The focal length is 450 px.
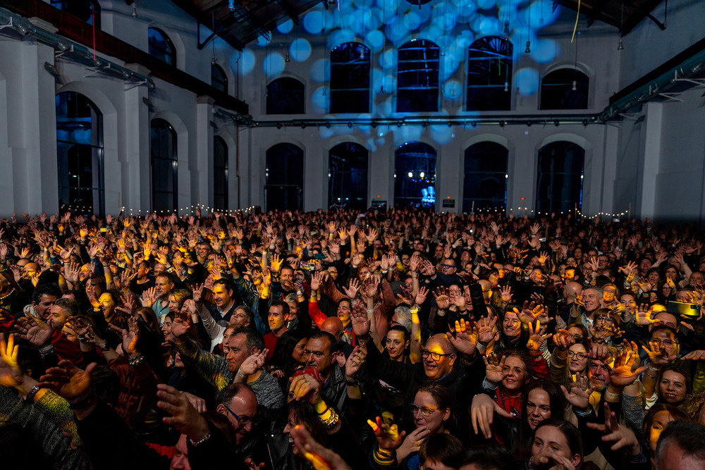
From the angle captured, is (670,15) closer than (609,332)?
No

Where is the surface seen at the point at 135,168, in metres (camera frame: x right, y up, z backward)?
(-7.81, 2.38, -16.11)

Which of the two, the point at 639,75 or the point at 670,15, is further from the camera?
the point at 639,75

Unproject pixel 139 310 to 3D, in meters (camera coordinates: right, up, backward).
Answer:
(-1.99, -0.71, -4.20)

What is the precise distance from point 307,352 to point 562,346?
210cm

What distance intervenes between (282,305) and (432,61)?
21907 mm

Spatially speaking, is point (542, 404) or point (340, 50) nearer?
point (542, 404)

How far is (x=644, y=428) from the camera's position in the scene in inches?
106

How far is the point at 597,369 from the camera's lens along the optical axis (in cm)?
323

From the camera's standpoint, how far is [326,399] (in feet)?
10.2

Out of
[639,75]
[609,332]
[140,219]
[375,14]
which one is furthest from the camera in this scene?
[375,14]

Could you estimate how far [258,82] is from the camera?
25.4 meters

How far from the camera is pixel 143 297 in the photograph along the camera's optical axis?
17.5 ft

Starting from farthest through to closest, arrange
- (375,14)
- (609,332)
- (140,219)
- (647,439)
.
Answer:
(375,14) → (140,219) → (609,332) → (647,439)

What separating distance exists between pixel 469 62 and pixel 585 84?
5.81 metres

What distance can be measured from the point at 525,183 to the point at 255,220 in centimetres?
1425

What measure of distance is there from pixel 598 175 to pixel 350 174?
12875 millimetres

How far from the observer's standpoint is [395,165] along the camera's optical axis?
82.3 feet

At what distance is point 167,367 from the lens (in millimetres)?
3979

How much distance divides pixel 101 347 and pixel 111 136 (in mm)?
14139

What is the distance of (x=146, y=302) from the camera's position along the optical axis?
5.25m

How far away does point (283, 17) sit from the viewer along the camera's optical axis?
78.9 ft

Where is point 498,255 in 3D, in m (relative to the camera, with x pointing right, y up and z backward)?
(3.12, -0.44, -9.62)
